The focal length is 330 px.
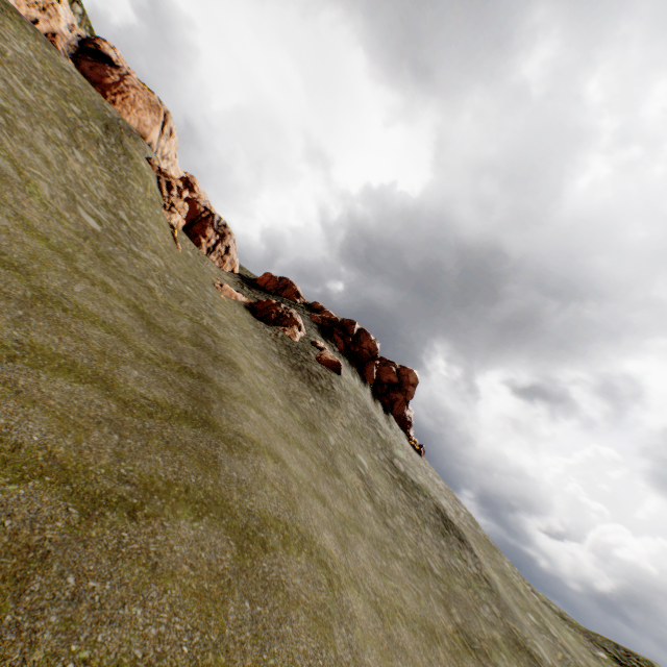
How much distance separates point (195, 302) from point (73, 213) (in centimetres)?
722

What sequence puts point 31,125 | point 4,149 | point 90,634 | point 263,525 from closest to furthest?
point 90,634 → point 263,525 → point 4,149 → point 31,125

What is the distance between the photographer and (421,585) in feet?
51.3

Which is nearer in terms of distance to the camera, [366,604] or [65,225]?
[366,604]

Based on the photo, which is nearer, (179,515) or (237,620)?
(237,620)

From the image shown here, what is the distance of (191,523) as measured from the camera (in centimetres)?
656

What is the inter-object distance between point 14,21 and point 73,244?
25.7m

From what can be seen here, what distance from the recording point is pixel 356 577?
1051cm

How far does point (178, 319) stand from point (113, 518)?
12.2 meters

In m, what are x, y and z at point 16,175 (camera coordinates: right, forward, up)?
(-12.35, 12.98, 6.14)

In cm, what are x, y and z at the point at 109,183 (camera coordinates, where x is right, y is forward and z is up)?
(-1465, 2186, 980)

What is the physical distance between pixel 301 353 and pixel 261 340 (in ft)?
14.4

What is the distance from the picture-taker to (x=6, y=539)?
4434mm

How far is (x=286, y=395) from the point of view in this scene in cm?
2061

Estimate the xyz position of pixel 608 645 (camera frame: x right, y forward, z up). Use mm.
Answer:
(30493, 37031, -34659)

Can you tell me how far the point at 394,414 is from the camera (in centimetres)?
4803

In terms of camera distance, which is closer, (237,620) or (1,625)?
(1,625)

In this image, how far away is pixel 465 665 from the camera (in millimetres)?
13117

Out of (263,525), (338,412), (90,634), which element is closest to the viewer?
(90,634)

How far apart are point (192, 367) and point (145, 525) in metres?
7.67

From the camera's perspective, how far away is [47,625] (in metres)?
3.99

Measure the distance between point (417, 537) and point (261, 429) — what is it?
1329cm

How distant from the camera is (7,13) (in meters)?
24.6
